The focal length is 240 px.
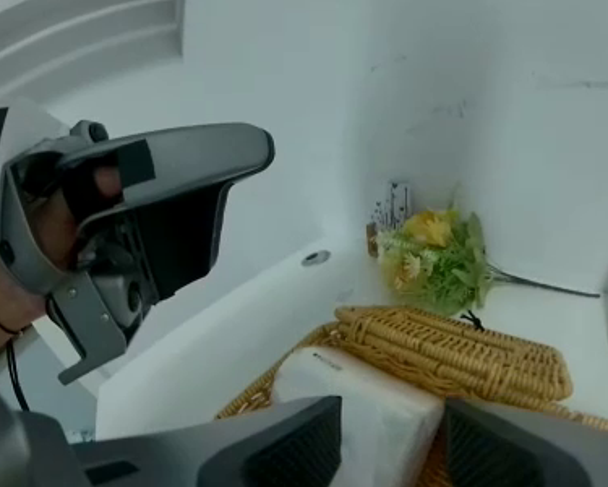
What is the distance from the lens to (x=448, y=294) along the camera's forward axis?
0.805 feet

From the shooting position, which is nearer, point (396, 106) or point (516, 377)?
point (516, 377)

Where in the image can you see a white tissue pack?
(347, 383)

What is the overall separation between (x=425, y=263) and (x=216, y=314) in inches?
16.17

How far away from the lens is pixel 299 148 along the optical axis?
0.581 m

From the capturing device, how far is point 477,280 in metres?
0.230

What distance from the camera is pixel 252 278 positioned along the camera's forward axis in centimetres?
58.4

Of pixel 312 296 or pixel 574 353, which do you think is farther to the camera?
pixel 312 296

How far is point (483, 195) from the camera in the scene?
10.28 inches

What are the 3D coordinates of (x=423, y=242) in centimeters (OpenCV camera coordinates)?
(15.0, -0.4, 28.5)

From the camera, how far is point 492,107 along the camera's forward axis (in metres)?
0.214

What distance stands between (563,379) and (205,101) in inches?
40.79

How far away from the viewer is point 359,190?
468mm

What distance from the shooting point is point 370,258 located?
0.450m

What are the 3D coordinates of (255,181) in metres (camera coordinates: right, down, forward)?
(-0.128, -0.160, 0.658)

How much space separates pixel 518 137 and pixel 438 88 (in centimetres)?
12.1

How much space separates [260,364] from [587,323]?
410 millimetres
